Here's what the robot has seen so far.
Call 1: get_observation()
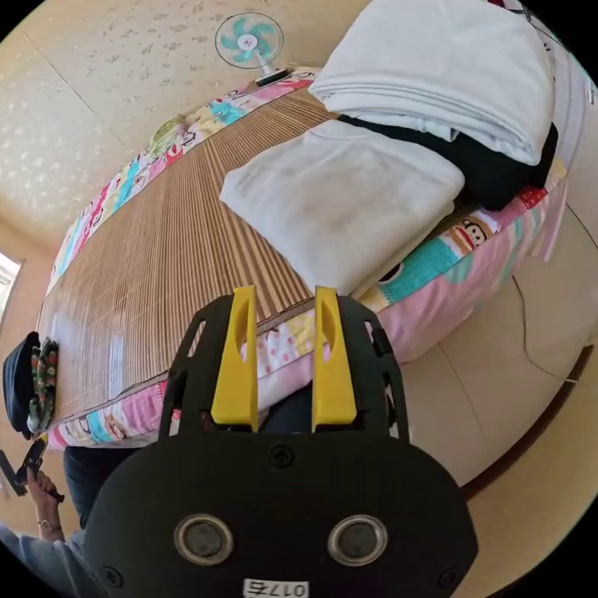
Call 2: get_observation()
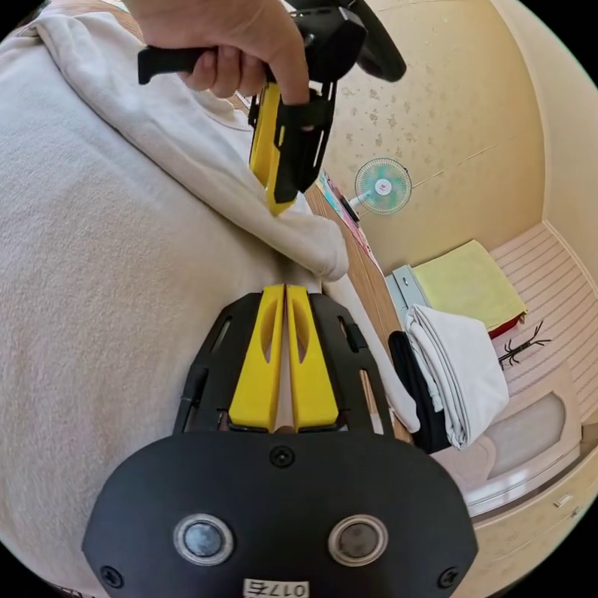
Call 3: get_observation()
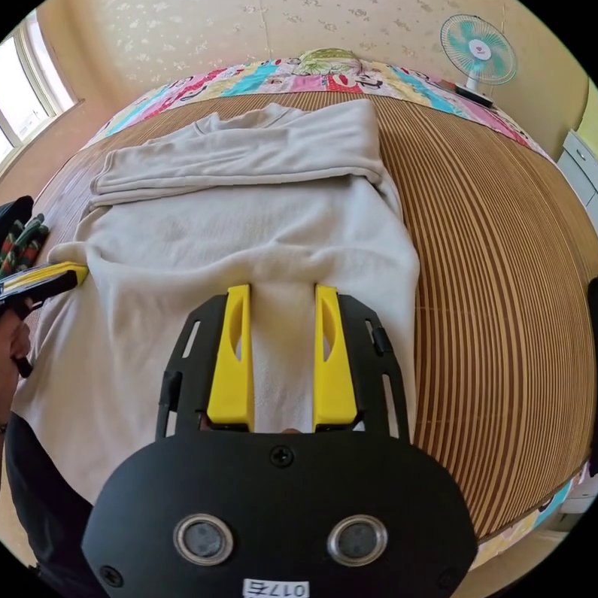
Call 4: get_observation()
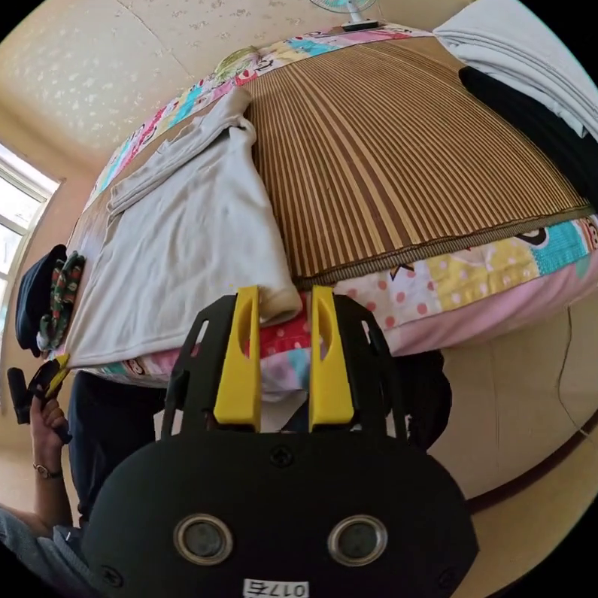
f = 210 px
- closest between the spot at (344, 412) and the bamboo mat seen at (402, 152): The spot at (344, 412).
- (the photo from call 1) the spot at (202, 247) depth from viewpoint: 0.357 metres.
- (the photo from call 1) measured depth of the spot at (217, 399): 0.063 metres.
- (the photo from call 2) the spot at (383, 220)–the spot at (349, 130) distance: 0.796 metres.
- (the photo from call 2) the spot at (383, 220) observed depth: 1.676 metres.
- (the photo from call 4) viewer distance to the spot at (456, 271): 0.128 metres.
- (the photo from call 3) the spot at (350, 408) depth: 0.065 metres.
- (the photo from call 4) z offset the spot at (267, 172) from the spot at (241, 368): 0.156 metres.
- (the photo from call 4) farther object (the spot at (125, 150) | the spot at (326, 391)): The spot at (125, 150).
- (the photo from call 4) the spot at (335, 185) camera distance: 0.187 metres.
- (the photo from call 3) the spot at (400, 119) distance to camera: 0.313 metres.
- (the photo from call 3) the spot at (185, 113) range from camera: 0.387 metres.
